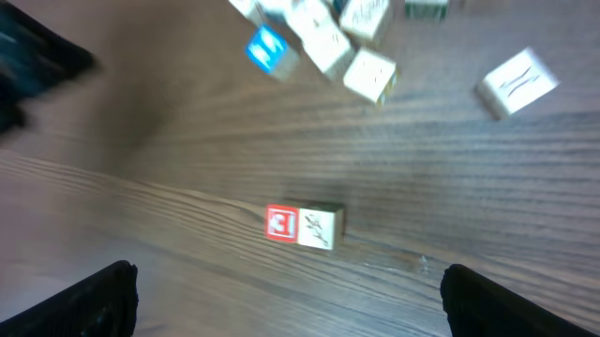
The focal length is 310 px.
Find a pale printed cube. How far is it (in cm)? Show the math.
Position in the image: (521, 80)
Edges: (502, 64), (528, 103)
Span in the image = sqrt((528 - 502)^2 + (103 - 64)^2) = 47 px
True span: about 2.9 cm
Distance from the camera = focal length * true span / span in the image = 310 * 2.9 / 47 = 19.1 cm
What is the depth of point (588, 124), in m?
0.200
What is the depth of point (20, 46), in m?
0.197
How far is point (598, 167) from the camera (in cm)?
19.8
